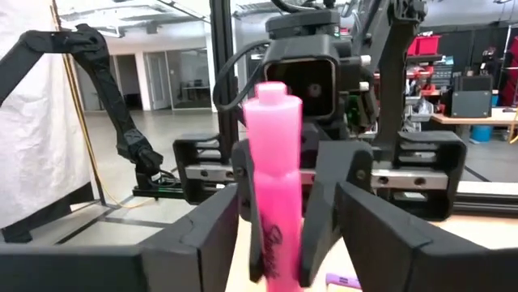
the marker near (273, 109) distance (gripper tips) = 0.045 m
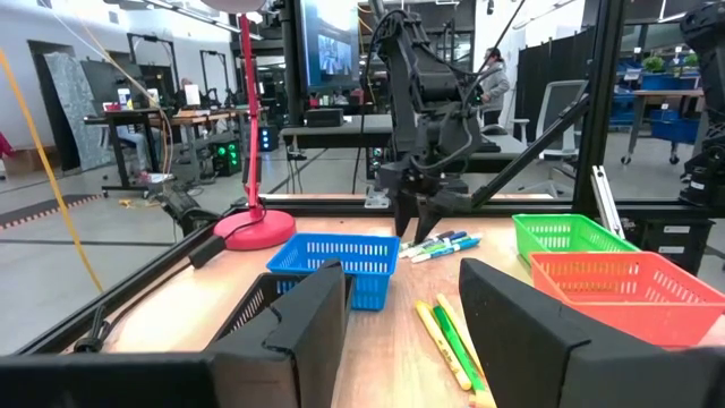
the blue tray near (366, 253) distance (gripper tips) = 0.415 m
